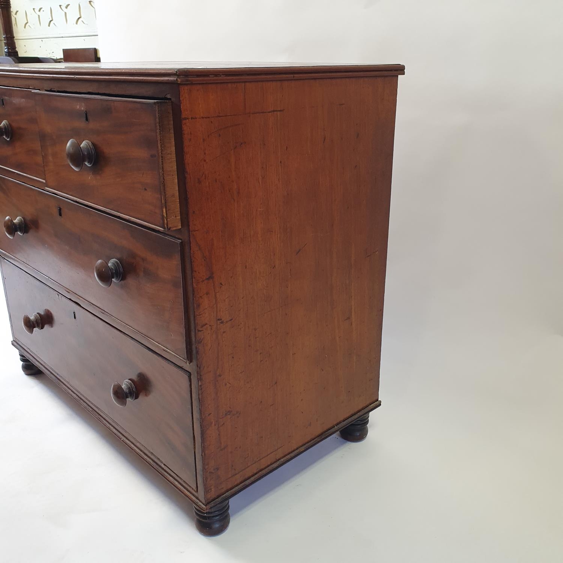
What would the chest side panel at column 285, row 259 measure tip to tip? 79 cm
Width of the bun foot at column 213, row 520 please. 7 cm
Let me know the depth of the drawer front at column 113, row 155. 182 cm
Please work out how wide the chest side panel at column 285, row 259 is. 39 cm
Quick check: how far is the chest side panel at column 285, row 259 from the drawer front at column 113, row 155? 40 cm
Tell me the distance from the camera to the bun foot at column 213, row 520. 202 cm
